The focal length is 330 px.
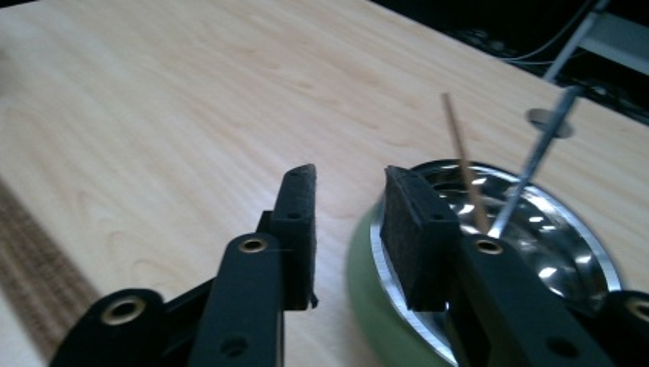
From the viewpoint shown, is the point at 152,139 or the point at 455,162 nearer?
the point at 455,162

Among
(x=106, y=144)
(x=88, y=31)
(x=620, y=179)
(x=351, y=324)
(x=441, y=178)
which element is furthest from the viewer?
(x=88, y=31)

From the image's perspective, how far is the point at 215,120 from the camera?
301mm

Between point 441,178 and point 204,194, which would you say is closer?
point 441,178

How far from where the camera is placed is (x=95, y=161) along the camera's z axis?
257mm

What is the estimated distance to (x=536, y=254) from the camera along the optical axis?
0.686ft

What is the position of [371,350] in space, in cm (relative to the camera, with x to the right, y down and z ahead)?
(2.7, 9.6, 19.0)

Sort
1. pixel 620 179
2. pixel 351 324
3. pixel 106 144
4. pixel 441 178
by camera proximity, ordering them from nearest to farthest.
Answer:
pixel 351 324 < pixel 441 178 < pixel 106 144 < pixel 620 179

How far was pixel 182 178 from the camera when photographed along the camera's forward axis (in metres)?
0.256

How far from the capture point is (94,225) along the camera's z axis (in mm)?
223

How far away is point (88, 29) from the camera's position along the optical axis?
1.232 ft

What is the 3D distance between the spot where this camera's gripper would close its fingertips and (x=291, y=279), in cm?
4.2

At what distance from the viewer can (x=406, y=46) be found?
1.394 feet

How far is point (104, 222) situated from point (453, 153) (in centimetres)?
28.6

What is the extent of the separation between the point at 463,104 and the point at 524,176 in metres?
0.164

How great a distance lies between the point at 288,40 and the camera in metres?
0.403

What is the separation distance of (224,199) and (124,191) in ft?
0.237

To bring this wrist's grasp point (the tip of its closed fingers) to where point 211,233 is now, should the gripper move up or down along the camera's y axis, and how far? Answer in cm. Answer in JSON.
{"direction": "down", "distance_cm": 2.8}

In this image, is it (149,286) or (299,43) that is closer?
(149,286)

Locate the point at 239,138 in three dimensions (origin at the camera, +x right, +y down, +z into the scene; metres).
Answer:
(-0.073, -0.039, 0.289)

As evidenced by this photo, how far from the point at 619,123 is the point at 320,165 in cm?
34.7

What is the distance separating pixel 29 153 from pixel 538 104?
48.8cm

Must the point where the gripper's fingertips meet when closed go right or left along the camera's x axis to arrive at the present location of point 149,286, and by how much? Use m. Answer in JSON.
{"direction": "left", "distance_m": 0.115}

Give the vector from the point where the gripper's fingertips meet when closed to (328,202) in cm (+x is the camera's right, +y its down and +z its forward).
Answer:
(-0.5, 0.8, 14.3)

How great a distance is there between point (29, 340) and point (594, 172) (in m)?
0.442

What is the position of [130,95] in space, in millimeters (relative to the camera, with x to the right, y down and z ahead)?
(-181, -82, 311)

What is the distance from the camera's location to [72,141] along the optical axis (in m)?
0.268
